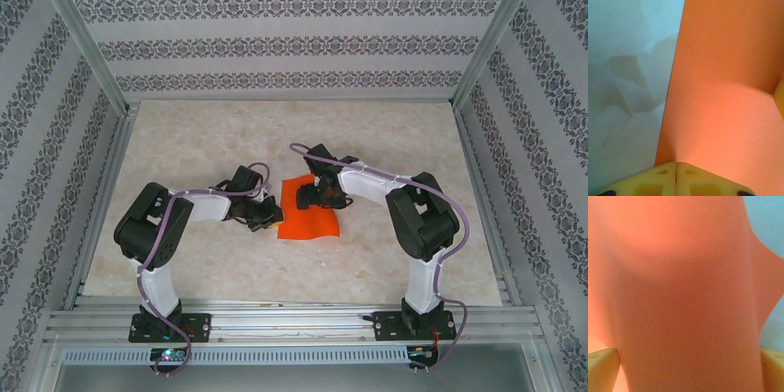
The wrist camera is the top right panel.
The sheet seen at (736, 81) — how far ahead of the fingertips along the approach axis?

approximately 1.6cm

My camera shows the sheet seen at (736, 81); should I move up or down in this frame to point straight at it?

up

